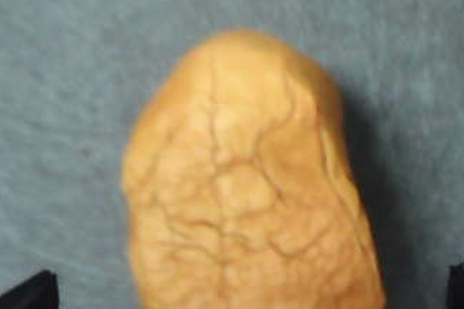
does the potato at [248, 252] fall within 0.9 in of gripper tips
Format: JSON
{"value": true}
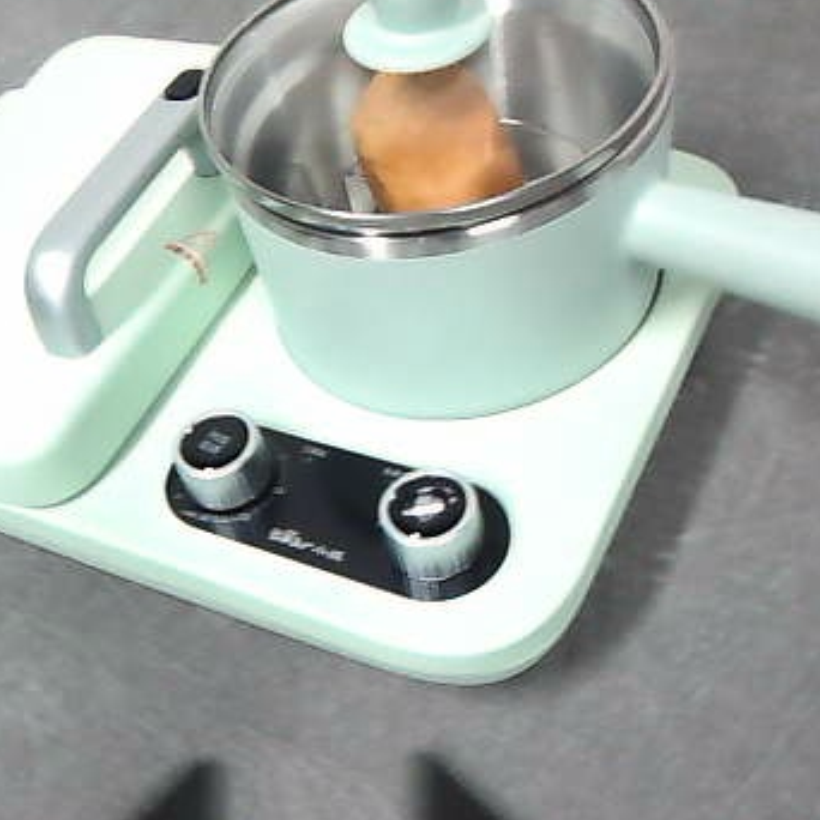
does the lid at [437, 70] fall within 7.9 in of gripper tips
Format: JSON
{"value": false}
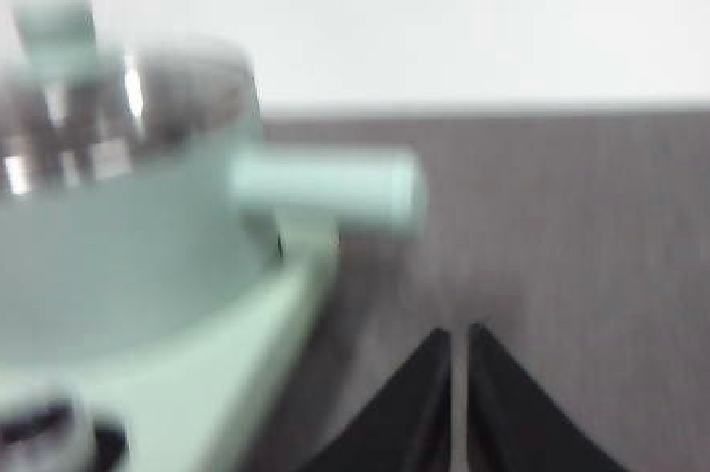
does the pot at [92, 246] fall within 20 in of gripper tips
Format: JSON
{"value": true}
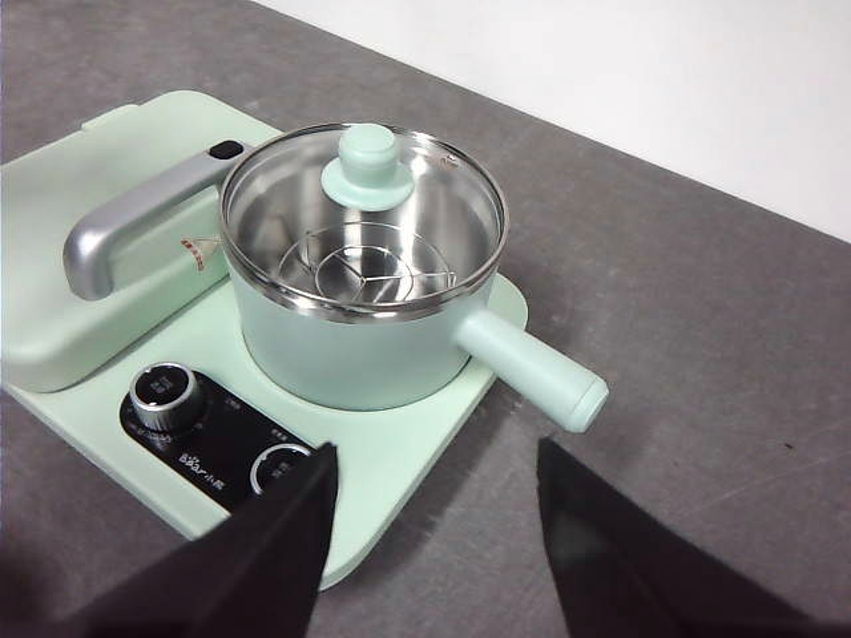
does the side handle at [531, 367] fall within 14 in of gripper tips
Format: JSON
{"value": true}
